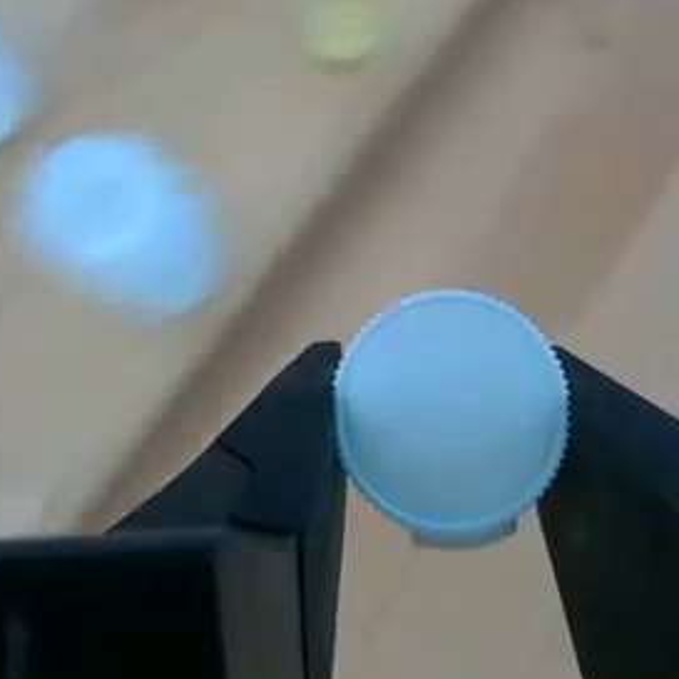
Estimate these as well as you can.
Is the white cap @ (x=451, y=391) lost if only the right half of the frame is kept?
no

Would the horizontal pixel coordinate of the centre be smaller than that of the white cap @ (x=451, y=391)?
yes

